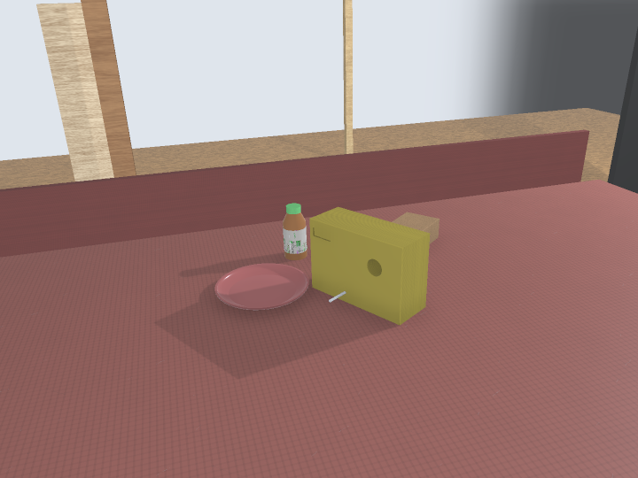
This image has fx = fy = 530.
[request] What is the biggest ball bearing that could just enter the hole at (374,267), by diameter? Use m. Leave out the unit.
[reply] 0.030
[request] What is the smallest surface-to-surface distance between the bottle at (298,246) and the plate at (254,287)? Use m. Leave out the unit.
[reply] 0.052
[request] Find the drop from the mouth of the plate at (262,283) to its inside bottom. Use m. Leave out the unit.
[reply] 0.013
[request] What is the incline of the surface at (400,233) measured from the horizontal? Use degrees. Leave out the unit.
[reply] 0
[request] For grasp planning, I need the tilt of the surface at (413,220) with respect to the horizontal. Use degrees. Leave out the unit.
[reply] 0
